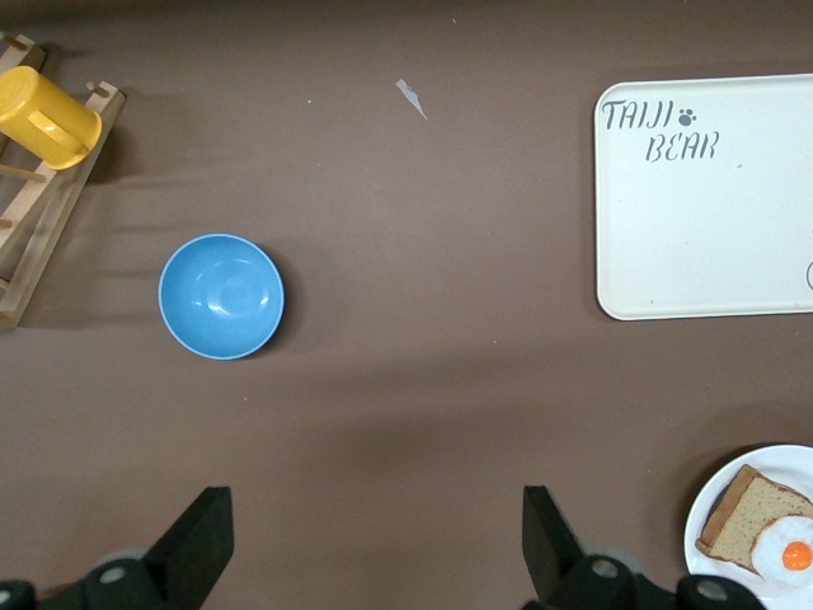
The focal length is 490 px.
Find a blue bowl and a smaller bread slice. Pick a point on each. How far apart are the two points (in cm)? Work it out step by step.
Blue bowl: at (221, 295), depth ≈ 56.0 cm
Smaller bread slice: at (755, 501), depth ≈ 54.6 cm
Offset across the image ≈ 64.4 cm
Depth offset = 56.0 − 54.6 = 1.4 cm
Straight-line distance = √(offset across the image² + depth offset²) = √(64.4² + 1.4²) = 64.4 cm
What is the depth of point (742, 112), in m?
0.546
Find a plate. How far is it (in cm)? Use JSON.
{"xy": [785, 464], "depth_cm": 55.9}
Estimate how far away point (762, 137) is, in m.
0.547
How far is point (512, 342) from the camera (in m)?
0.572
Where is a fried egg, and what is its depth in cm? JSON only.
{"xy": [783, 545], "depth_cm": 55.2}
